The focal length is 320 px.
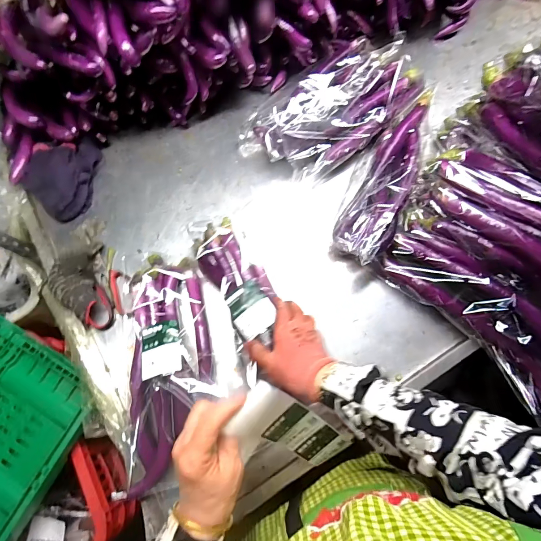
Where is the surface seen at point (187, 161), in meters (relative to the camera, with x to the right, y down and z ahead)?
(-0.169, -0.223, 0.661)

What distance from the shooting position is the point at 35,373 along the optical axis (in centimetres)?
56.5

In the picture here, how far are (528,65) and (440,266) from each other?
32.4cm

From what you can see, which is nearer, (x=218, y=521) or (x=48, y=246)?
(x=218, y=521)

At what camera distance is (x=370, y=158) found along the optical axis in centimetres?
62.0

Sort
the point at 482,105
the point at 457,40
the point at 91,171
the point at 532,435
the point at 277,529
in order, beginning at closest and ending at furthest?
the point at 532,435
the point at 277,529
the point at 482,105
the point at 91,171
the point at 457,40

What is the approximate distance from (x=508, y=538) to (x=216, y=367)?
1.319ft

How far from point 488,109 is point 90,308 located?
0.75m

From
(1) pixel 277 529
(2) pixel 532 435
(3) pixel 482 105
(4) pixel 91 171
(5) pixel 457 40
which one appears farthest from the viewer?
(5) pixel 457 40

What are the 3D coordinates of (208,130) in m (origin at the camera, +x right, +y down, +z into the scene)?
(-0.131, -0.296, 0.684)

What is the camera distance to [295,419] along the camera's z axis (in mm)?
405

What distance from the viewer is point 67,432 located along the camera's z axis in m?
0.53

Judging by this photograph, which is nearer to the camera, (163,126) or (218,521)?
(218,521)

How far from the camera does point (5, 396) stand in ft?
1.85

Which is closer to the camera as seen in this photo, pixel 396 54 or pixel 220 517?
pixel 220 517

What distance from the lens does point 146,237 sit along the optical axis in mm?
607

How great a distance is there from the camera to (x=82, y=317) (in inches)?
20.85

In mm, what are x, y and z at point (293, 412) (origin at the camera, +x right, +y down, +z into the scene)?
(28, 175, 397)

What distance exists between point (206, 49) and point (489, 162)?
0.51m

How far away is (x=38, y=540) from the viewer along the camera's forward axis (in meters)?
0.56

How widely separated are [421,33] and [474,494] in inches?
34.39

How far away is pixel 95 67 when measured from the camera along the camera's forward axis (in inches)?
20.22

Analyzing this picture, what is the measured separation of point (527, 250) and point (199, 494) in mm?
526
